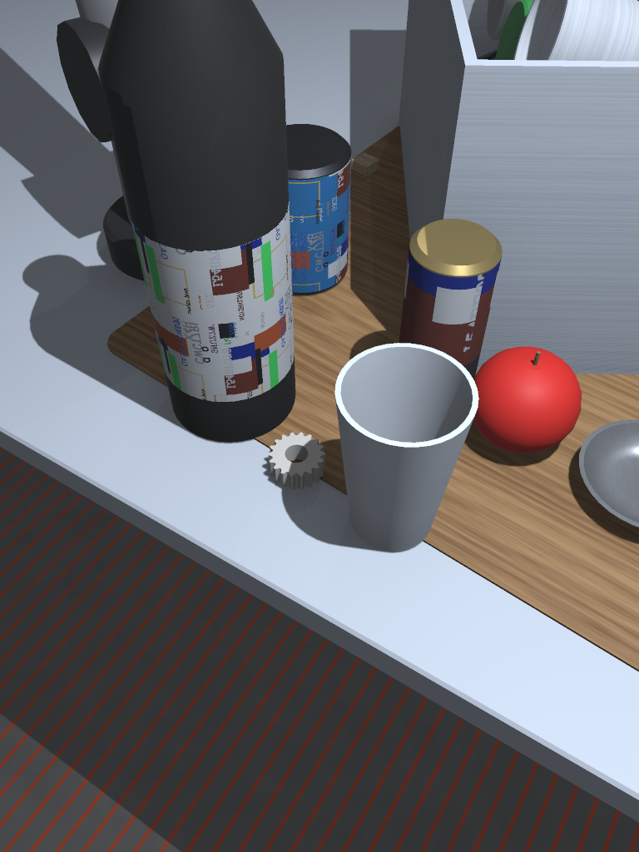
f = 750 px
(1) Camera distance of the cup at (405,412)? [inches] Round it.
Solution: 17 inches
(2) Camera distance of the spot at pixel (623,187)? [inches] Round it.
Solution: 17 inches
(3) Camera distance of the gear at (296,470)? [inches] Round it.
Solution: 19 inches
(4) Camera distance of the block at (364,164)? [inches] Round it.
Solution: 28 inches
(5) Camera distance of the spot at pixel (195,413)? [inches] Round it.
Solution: 19 inches
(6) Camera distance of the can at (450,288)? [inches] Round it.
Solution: 17 inches
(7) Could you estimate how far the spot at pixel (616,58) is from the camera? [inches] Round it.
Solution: 19 inches
